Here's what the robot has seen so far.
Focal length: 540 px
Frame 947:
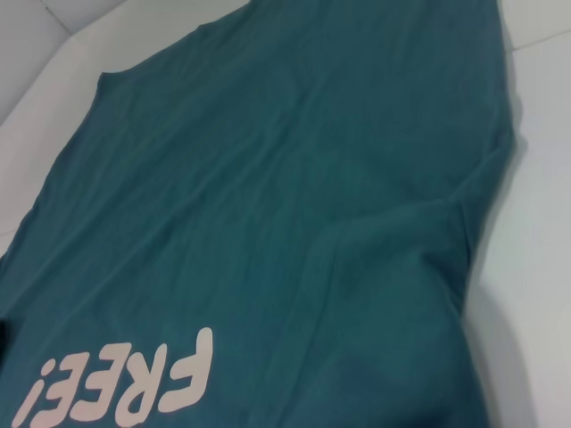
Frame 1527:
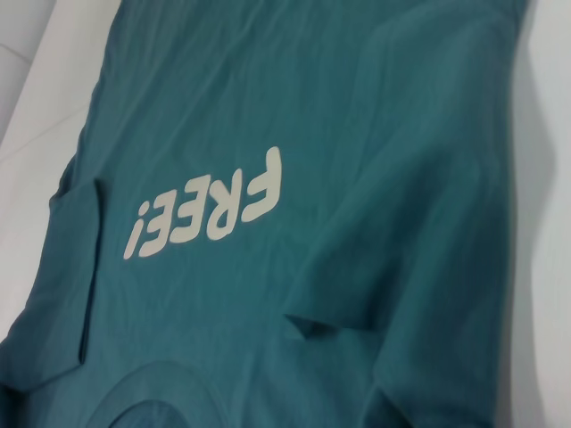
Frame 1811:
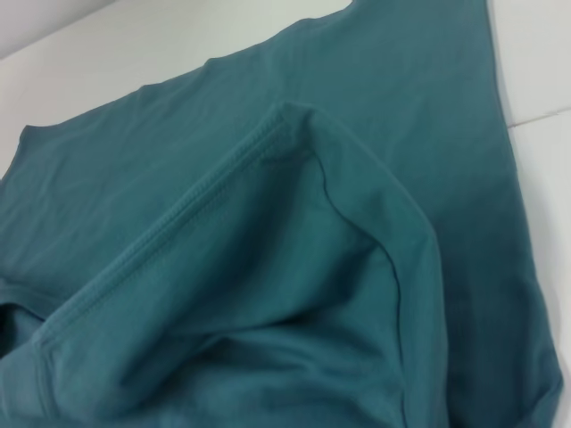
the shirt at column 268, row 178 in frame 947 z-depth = 394 mm.
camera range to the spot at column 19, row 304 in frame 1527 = 569 mm.
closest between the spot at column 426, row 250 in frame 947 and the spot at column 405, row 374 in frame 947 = The spot at column 405, row 374 in frame 947.
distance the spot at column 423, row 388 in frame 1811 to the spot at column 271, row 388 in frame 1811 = 72 mm.
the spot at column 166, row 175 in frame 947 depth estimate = 490 mm.
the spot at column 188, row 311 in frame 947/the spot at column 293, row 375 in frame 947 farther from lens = The spot at column 188, row 311 in frame 947.
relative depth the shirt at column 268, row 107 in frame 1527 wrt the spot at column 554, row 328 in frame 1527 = 179 mm.
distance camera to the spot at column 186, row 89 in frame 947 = 594 mm.
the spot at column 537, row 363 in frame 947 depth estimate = 215 mm.
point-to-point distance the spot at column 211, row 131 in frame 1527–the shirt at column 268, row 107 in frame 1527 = 65 mm.
